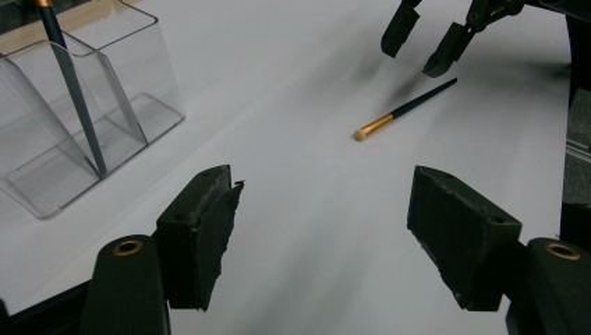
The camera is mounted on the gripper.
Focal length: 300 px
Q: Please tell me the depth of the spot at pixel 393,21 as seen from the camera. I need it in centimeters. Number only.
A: 25.3
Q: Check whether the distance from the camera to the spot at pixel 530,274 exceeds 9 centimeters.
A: nope
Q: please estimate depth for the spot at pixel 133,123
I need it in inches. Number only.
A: 8.5
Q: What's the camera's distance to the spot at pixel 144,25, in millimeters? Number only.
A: 205
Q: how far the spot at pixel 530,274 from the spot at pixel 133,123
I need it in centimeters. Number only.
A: 23.2
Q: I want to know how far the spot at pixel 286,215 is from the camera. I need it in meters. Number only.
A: 0.209
